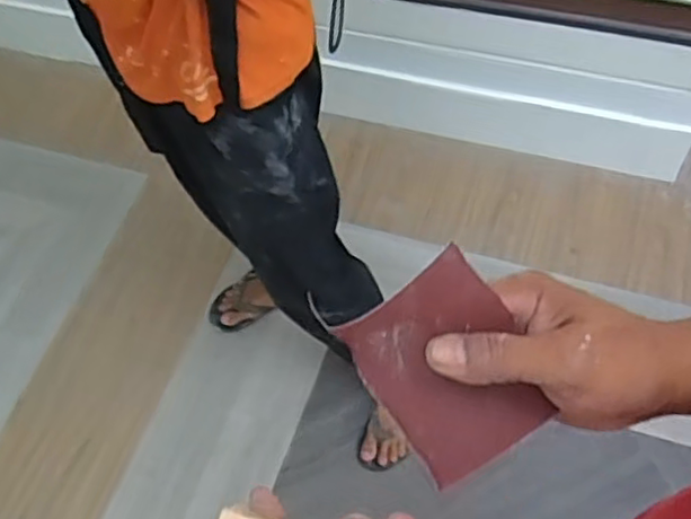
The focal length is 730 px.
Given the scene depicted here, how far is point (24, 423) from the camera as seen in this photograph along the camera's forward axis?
5.016 ft

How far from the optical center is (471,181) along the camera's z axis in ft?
6.280

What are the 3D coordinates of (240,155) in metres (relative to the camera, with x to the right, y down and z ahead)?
(-0.130, -0.129, 0.907)

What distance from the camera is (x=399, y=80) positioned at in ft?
5.776

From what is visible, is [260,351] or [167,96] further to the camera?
[260,351]

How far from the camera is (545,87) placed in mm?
1643

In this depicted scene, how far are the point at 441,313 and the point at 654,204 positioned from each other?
59.73 inches

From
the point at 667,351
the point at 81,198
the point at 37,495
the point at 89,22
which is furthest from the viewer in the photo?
the point at 81,198

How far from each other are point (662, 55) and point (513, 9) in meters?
0.311

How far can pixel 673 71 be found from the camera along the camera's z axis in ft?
4.939

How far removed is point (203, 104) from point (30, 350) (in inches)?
38.24

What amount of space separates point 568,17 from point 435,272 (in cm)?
130.6

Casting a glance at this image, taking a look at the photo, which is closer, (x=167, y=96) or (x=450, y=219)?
(x=167, y=96)

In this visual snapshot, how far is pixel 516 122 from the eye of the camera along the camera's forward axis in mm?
1751

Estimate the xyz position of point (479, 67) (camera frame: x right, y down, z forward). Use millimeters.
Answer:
(305, -437, 1663)

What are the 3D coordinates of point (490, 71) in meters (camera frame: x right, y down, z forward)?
(0.330, -0.426, 1.662)

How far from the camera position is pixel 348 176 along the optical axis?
198.2 cm

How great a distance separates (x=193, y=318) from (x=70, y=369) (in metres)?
0.284

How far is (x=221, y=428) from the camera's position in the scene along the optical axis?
1563mm

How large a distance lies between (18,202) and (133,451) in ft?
2.643

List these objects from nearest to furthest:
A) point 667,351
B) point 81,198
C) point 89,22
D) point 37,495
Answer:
1. point 667,351
2. point 89,22
3. point 37,495
4. point 81,198

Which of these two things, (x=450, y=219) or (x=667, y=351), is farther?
(x=450, y=219)

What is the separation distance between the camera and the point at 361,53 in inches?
67.88
